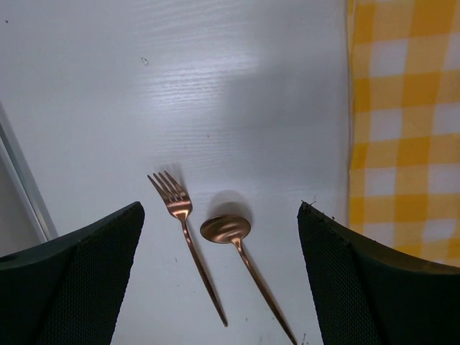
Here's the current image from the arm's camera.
Along the gripper's pointing direction, the spoon at [228, 228] lies ahead of the fingertips by 2.0 in.
The side offset from the fingertips to the spoon at [228, 228] works out to 0.2 in to the right.
To line up with the cloth at [405, 41], the gripper must shift right.
The estimated depth of the cloth at [405, 41] from the camera is 8.0 in.
